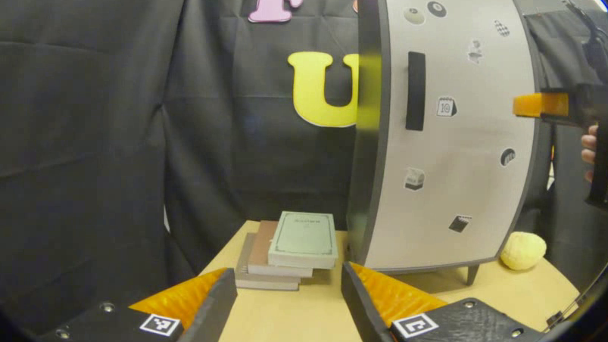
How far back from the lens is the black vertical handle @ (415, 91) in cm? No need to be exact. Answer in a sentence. The distance from the camera to the black vertical handle @ (415, 91) is 33 centimeters.
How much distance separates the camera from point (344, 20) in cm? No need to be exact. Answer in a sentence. Point (344, 20) sits 77 centimeters from the camera.
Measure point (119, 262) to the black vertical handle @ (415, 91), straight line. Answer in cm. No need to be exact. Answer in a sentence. Between point (119, 262) and the black vertical handle @ (415, 91), the distance is 105 centimeters.
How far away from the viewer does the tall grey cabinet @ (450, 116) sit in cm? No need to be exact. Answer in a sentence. The z-distance from the camera to the tall grey cabinet @ (450, 116) is 36 centimeters.
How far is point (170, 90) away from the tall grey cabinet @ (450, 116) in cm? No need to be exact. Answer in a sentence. The 3D distance between point (170, 90) and the tall grey cabinet @ (450, 116) comes to 96 centimeters.
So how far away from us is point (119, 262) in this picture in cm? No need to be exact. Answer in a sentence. The distance from the camera to point (119, 262) comes out to 64 centimeters.
